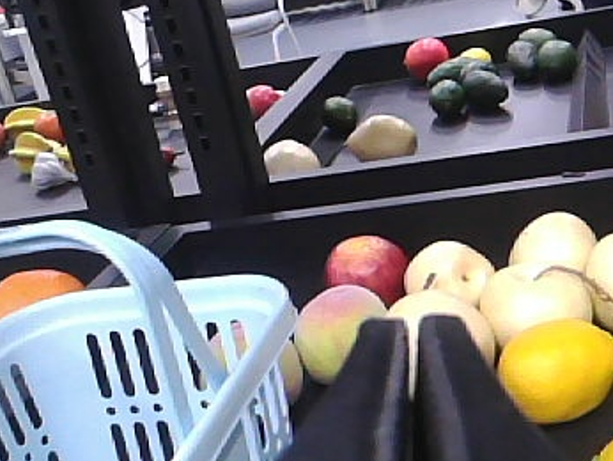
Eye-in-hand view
Operator: Find the depth of the spot at pixel (x=369, y=398). Answer in metres.
Robot: 0.09m
Operator: Find the depth of the spot at pixel (x=18, y=367). Answer in metres.
Robot: 0.57m
Operator: Find the depth of the spot at pixel (x=413, y=107). Answer in metres.
Robot: 1.41m
Operator: Find the depth of the spot at pixel (x=243, y=298). Answer in metres.
Robot: 0.54m
Operator: Find the depth of the spot at pixel (x=420, y=61). Answer in metres.
Robot: 1.52m
Operator: Find the depth of the spot at pixel (x=326, y=80). Answer in metres.
Robot: 1.48m
